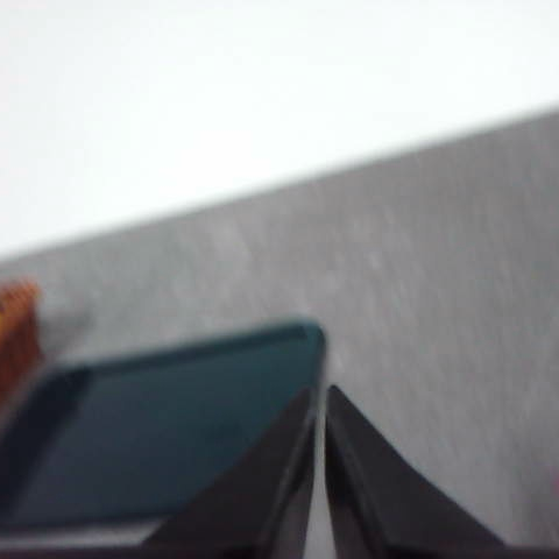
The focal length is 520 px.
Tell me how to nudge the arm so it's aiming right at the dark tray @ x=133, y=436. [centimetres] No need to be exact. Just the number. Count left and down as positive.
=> +13, +17
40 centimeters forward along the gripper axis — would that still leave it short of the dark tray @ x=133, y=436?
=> nope
